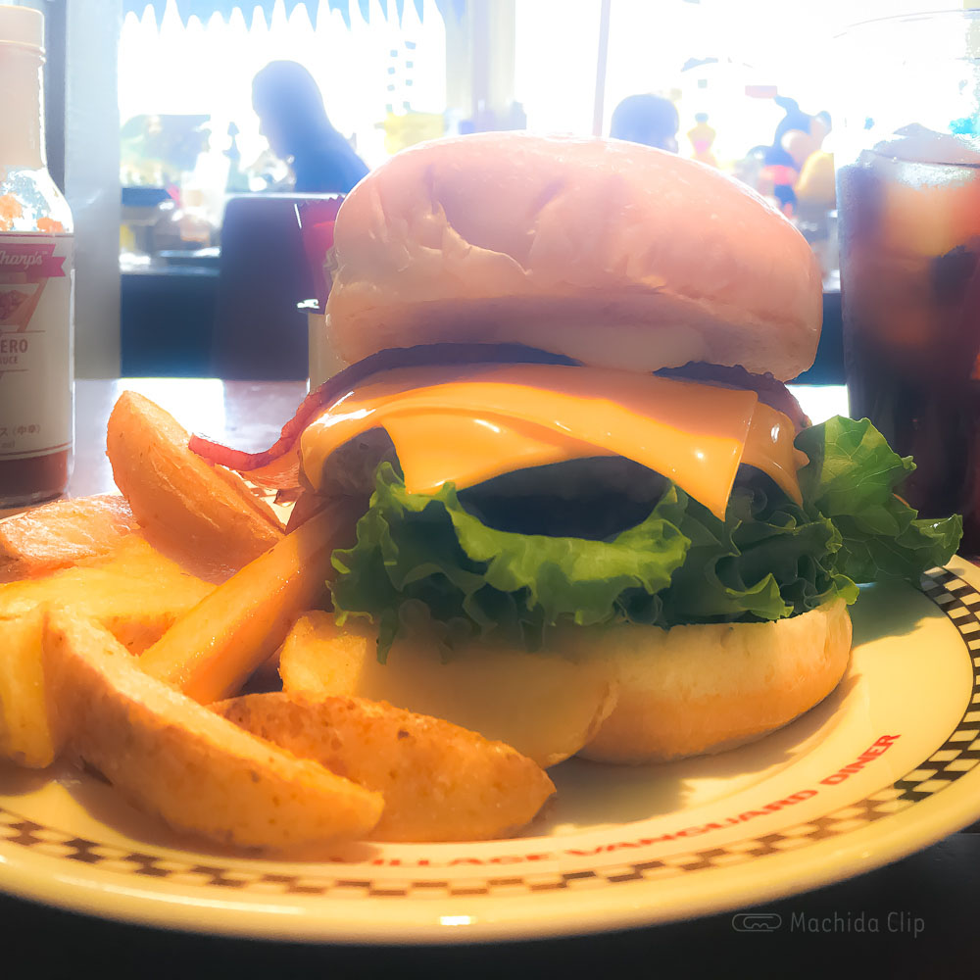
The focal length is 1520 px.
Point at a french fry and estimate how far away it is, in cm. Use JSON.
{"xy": [191, 753], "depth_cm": 24.2}
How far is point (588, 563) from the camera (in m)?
0.282
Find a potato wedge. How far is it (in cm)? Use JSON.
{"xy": [404, 764], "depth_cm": 25.4}
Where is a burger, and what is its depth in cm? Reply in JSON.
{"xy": [587, 451], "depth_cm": 29.2}
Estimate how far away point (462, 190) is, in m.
0.314
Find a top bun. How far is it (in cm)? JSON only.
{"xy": [573, 258], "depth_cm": 30.7}
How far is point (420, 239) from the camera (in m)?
0.315
